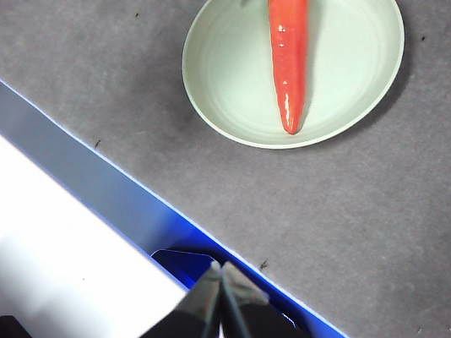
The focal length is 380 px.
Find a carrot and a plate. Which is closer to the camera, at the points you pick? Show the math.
Carrot: at (289, 59), depth ≈ 33.8 cm
Plate: at (232, 76), depth ≈ 38.2 cm
Compare the depths: 33.8 < 38.2
Closer: carrot
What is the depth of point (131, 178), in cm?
38.5
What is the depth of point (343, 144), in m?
0.34
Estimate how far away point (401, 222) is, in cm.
30.9
